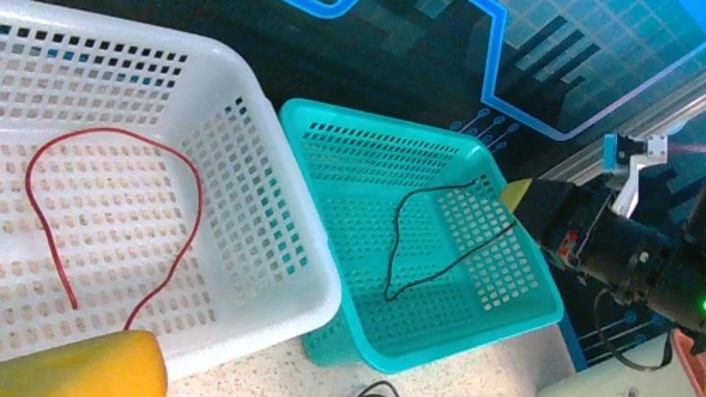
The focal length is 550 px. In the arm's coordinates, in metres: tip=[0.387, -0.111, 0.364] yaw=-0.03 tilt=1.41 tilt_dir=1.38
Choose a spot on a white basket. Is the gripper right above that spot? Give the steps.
White basket: at (57, 71)
Going straight down, the gripper lands: below the picture
Error right in the picture ≈ -0.117 m
Error up in the picture ≈ 0.296 m
Picture right, in the arm's axes = (cos(yaw), sin(yaw)) = (cos(-0.03), sin(-0.03)) = (1.000, -0.030)
Picture up, in the arm's axes = (-sin(yaw), cos(yaw)) = (0.030, 1.000)
Move = error right × picture right + error up × picture up = -0.117 × (1.000, -0.030) + 0.296 × (0.030, 1.000) = (-0.108, 0.300) m
Goal = tip + move = (0.387, -0.111) + (-0.108, 0.300) = (0.279, 0.189) m
Distance to move = √((-0.108)² + 0.300²) = 0.319 m
Lined up (within 0.02 m)? 0.319 ≥ 0.02, so no
